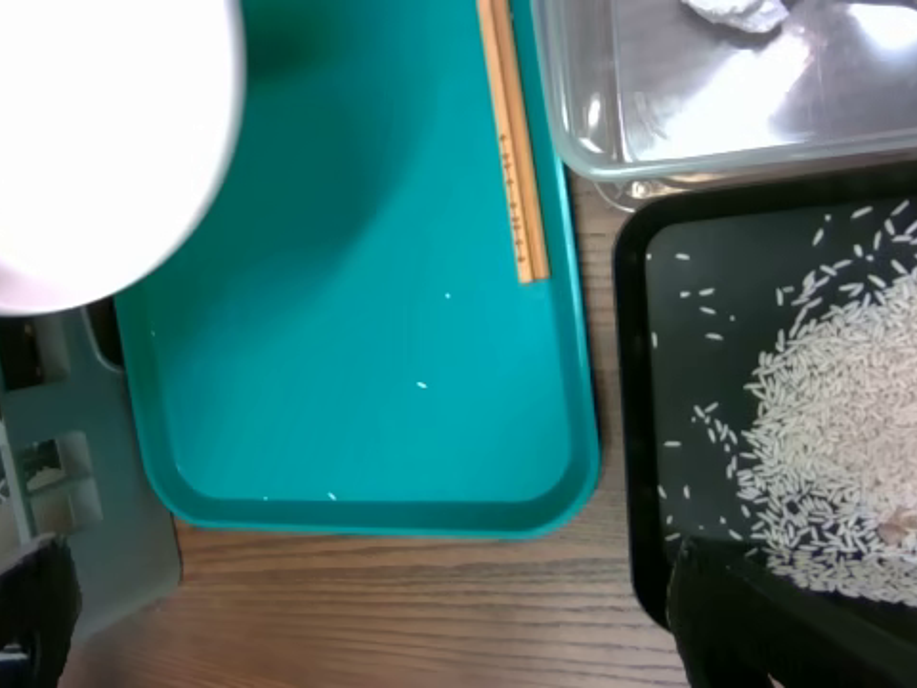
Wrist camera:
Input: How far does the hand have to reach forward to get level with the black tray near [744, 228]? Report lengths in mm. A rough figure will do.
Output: It's 189 millimetres.
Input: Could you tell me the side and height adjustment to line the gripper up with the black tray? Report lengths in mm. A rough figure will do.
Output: It needs 158 millimetres to the right and 6 millimetres up.
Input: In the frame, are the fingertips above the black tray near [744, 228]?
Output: No.
